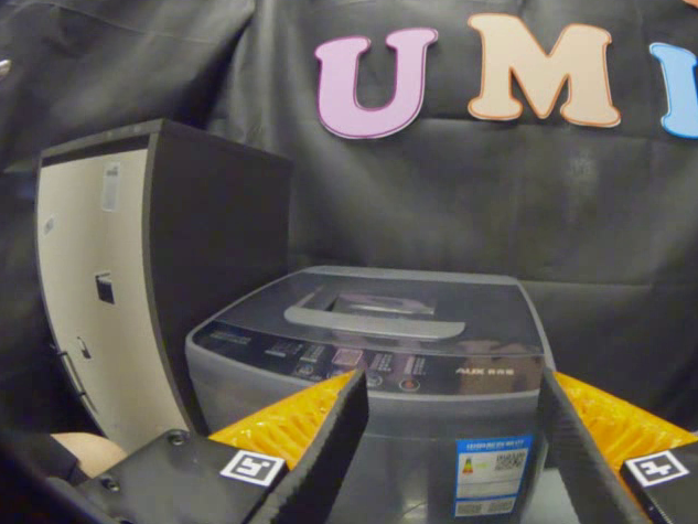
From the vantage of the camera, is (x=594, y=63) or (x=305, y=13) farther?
(x=305, y=13)

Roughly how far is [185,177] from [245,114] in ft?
1.913

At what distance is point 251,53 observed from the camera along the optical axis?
802 mm

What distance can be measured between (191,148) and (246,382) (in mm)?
278

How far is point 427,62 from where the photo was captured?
2.162 ft

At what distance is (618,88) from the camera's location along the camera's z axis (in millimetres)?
533

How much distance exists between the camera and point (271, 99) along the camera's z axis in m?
0.825

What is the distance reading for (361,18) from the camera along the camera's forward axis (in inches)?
27.60

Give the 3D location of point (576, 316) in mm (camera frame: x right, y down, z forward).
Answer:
(476, 145, 658)

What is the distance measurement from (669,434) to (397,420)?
0.211m

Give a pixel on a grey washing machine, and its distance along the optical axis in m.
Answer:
(379, 408), 0.256 m

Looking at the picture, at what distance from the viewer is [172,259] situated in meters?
0.360

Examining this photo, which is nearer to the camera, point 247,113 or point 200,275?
point 200,275

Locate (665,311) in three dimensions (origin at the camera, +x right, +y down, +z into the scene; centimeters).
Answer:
(71.6, 15.7, 59.7)

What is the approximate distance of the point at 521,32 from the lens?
563 mm

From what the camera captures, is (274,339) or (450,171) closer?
(274,339)

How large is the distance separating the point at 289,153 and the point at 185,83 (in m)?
0.359

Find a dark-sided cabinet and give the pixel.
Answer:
[147, 267]

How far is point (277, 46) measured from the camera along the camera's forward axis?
791 millimetres
